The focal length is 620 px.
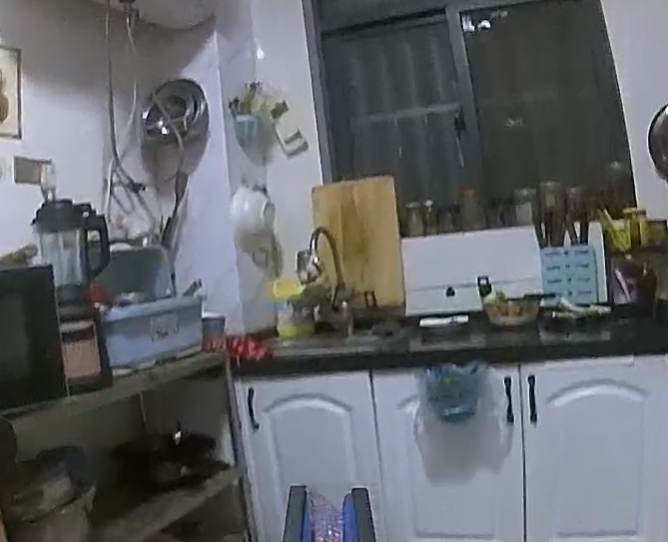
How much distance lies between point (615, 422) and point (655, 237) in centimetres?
71.0

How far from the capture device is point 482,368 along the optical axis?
154.4cm

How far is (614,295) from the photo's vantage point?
6.169ft

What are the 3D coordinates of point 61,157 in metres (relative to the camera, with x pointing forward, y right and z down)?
(1.729, -0.826, -0.369)

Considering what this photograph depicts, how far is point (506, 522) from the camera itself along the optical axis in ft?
5.119

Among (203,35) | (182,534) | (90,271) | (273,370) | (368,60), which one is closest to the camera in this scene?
(90,271)

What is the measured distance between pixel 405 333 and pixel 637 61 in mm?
1273

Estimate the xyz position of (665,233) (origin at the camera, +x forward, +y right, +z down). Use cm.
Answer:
(180.6, 108.3, -15.5)

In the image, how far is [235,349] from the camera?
1808 mm

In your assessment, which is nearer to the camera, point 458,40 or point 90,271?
point 90,271

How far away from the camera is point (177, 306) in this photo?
5.522 ft

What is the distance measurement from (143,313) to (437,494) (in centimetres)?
94.9

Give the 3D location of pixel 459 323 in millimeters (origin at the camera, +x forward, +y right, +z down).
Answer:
(1964, 409, 167)

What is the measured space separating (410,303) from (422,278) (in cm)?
10.0

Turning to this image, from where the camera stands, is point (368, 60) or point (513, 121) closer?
point (513, 121)

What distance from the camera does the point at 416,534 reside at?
165.4 centimetres

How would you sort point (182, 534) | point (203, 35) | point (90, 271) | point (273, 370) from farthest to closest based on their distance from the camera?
point (203, 35)
point (273, 370)
point (182, 534)
point (90, 271)

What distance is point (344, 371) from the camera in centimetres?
170.4

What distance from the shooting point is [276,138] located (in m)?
2.356

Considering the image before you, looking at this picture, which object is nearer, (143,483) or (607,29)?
(143,483)

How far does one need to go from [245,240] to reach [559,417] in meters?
1.229

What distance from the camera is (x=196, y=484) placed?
161.6cm

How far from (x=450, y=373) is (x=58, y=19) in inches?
63.49
